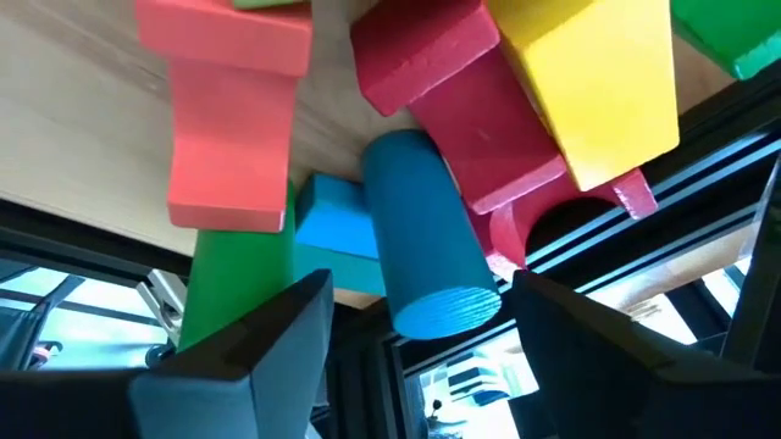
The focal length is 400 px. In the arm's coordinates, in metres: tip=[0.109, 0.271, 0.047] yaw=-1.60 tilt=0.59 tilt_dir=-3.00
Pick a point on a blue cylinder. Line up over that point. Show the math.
Blue cylinder: pixel (428, 238)
Where the gripper would land: (428, 285)
Error right in the picture ≈ 0.000 m
Error up in the picture ≈ 0.012 m
Picture right, in the arm's axes = (cos(yaw), sin(yaw)) = (cos(-1.60), sin(-1.60)) = (-0.029, -1.000)
Picture up, in the arm's axes = (-sin(yaw), cos(yaw)) = (1.000, -0.029)
Move = error right · picture right + error up · picture up = 0.000 · (-0.029, -1.000) + 0.012 · (1.000, -0.029) = (0.012, 0.000) m
Target = tip + move = (0.109, 0.271) + (0.012, 0.000) = (0.121, 0.271) m
Length of the move = √(0.012² + 0.000²) = 0.012 m
Lined up to begin with (within 0.02 m)? 0.012 < 0.02, so yes
